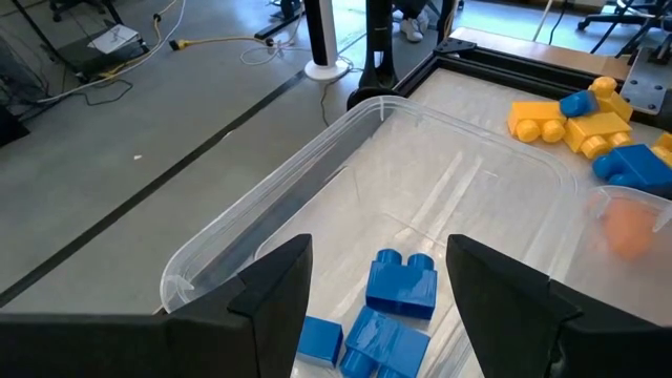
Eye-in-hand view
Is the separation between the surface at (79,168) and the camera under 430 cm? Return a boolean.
true
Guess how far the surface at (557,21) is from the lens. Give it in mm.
2556 mm
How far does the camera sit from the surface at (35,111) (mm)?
2235 mm
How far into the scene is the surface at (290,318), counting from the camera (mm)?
84 mm
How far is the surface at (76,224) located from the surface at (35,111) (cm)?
125.9 cm
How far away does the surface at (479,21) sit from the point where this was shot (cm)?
259.3 cm
